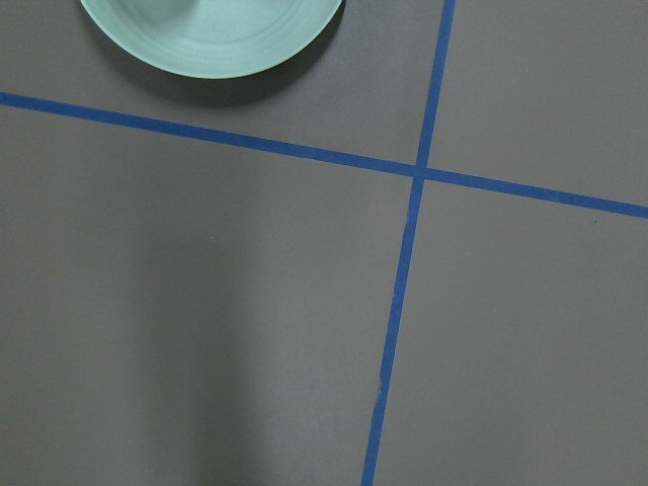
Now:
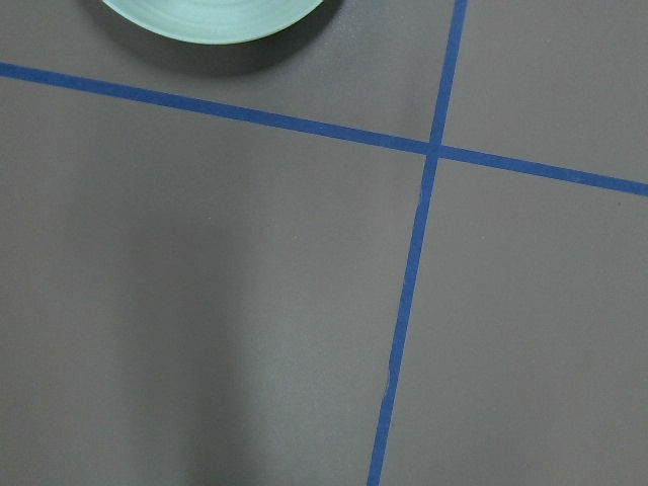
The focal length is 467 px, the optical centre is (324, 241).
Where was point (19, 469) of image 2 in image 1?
[34, 473]
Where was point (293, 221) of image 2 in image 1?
[289, 239]
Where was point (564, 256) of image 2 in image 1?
[544, 270]
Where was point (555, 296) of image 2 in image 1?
[536, 308]
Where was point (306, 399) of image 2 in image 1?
[302, 406]
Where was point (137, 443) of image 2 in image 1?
[144, 449]
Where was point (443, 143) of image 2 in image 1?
[429, 166]
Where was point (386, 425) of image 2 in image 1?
[378, 431]
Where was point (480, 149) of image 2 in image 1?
[464, 171]
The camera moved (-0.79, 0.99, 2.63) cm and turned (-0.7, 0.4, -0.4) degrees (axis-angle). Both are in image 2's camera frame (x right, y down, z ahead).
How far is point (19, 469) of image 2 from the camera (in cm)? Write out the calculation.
Match in image 1: (34, 473)
Lens distortion: small
Without the rotation = (34, 473) rotated by (0.7, -0.4, 0.4) degrees = (30, 465)
Disparity in x = 30 − 19 = 11 px
Pixels from centre = 30 − 324 = -294 px
Depth = (focal length × move right − pixels from centre × move ahead) ÷ disparity = (467 × (-0.79) − (-294) × 2.63) ÷ 11 = (-368.93 − (-773.22)) ÷ 11 = 404.29 ÷ 11 = 36.8 cm
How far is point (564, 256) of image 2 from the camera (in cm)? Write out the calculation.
Match in image 1: (544, 270)
Lens distortion: small
Without the rotation = (544, 270) rotated by (0.7, -0.4, 0.4) degrees = (540, 266)
Disparity in x = 540 − 564 = -24 px
Pixels from centre = 540 − 324 = 216 px
Depth = (focal length × move right − pixels from centre × move ahead) ÷ disparity = (467 × (-0.79) − 216 × 2.63) ÷ (-24) = (-368.93 − 568.08) ÷ (-24) = -937.01 ÷ (-24) = 39.0 cm
